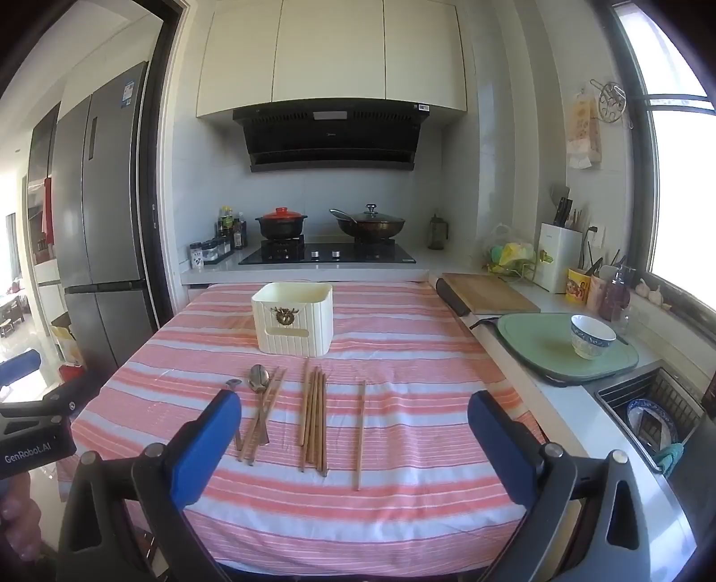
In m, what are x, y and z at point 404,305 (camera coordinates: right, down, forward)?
(0.158, -0.013, 0.838)

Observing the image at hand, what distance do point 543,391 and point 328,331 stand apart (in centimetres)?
44.5

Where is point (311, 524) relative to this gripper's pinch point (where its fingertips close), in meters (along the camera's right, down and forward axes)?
(-0.049, 0.211, 0.113)

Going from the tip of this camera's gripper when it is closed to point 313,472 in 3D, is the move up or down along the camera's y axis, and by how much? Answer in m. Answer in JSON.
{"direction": "down", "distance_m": 0.178}

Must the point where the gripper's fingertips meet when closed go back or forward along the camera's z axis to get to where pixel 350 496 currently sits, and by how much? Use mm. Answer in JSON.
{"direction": "forward", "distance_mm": 153}

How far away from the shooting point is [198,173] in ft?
3.465

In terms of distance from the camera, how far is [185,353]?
561 mm

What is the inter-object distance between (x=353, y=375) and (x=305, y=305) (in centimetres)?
16.3

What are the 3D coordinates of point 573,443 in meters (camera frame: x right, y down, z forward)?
(0.312, 0.190, 0.262)

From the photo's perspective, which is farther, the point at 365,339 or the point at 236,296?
the point at 236,296

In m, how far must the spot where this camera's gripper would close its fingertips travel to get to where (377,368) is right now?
0.427

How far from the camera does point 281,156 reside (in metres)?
1.250

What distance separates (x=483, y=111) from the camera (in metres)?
0.845

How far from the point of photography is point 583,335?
1.276 ft

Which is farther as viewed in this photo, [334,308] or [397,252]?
[397,252]

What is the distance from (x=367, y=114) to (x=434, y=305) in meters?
0.924

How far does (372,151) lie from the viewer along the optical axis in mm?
1244

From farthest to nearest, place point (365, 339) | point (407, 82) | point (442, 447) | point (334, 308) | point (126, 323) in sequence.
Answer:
point (126, 323)
point (407, 82)
point (334, 308)
point (365, 339)
point (442, 447)

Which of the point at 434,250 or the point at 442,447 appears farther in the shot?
the point at 434,250

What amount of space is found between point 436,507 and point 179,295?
1.151m

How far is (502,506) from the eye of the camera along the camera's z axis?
0.246 m

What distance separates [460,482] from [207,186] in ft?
4.981

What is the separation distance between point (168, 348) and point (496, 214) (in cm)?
127.9

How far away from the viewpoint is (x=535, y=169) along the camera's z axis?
2.638ft

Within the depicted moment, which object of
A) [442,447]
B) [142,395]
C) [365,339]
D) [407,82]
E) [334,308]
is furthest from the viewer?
[407,82]

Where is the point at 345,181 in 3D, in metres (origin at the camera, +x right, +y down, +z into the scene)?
(-0.046, -0.718, 1.421)

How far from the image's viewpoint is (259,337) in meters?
0.577
